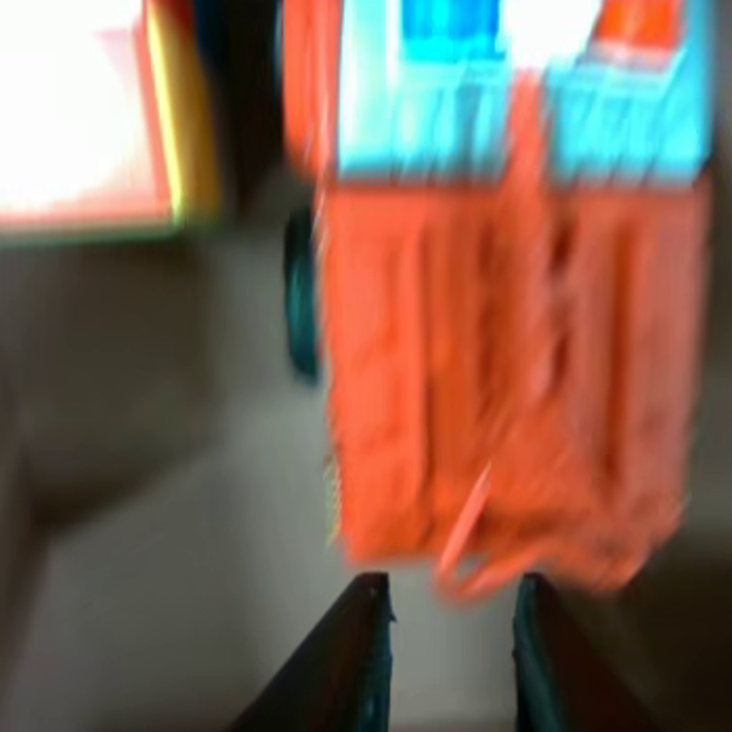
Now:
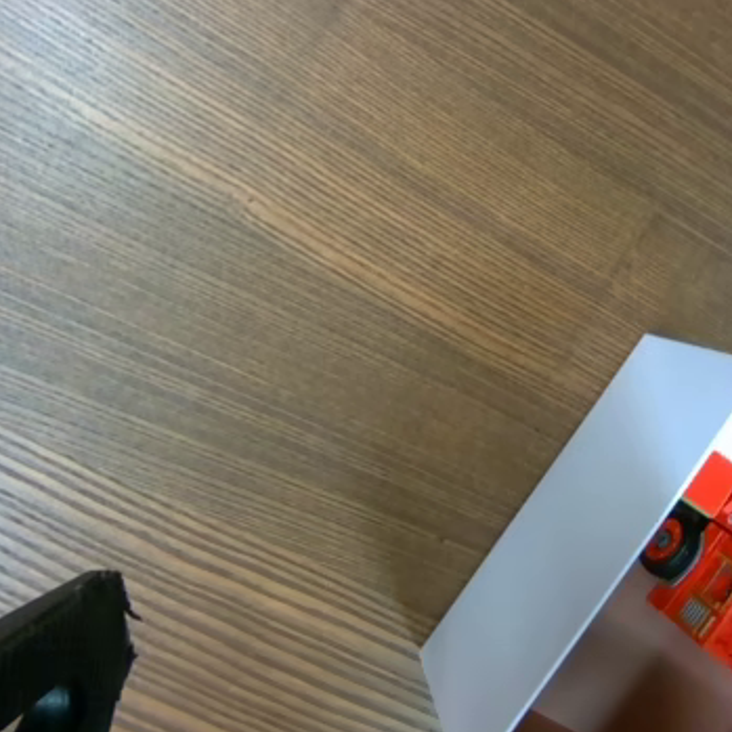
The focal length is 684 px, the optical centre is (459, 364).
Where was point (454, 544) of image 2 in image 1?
out of view
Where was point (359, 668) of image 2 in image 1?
out of view
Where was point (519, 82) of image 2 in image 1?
out of view
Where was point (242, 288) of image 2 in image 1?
out of view
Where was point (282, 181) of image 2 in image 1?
out of view
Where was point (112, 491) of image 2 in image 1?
out of view
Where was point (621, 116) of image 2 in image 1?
out of view
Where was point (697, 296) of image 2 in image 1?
out of view
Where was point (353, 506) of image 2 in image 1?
out of view
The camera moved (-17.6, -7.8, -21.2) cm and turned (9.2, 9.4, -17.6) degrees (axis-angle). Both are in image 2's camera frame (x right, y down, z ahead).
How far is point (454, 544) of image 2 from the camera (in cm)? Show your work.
Same point in image 1: out of view, so can't triangulate
Depth ≈ 32.2 cm
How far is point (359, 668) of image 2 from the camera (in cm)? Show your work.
Same point in image 1: out of view, so can't triangulate
Depth ≈ 32.2 cm
